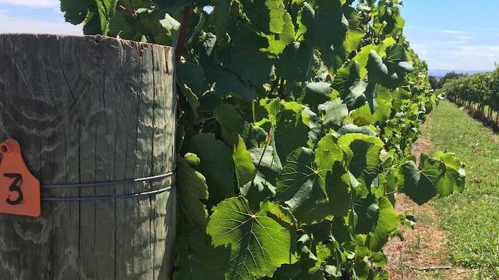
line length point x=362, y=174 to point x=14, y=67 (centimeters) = 45
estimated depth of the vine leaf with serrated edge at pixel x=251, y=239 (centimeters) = 80
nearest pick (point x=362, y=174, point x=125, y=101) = point x=125, y=101
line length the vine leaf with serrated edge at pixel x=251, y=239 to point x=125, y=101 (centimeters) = 24
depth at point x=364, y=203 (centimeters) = 95
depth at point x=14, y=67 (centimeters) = 63
